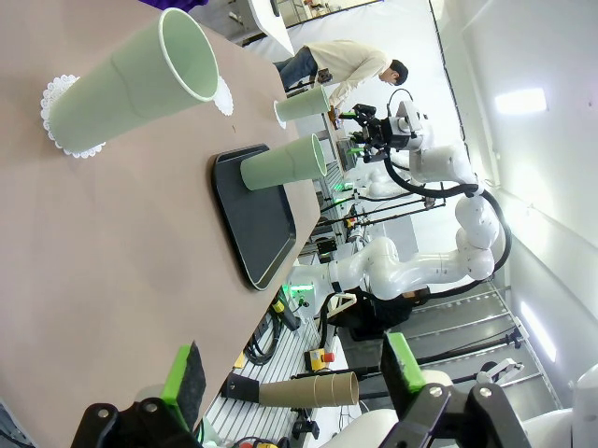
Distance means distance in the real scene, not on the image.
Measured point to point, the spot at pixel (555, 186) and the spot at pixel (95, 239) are 141.7 in apart.
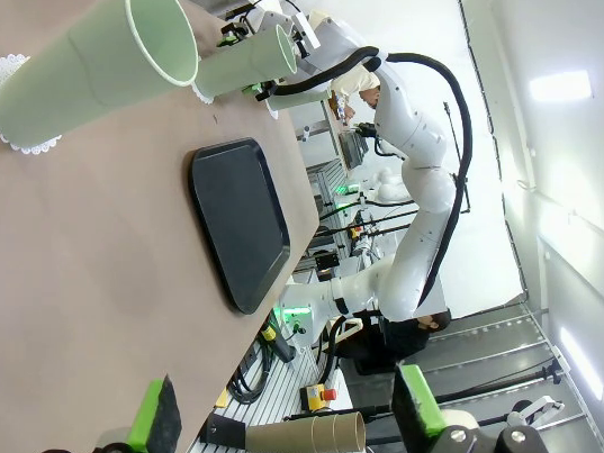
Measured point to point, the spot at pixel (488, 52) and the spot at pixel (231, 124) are 149.0 in apart.
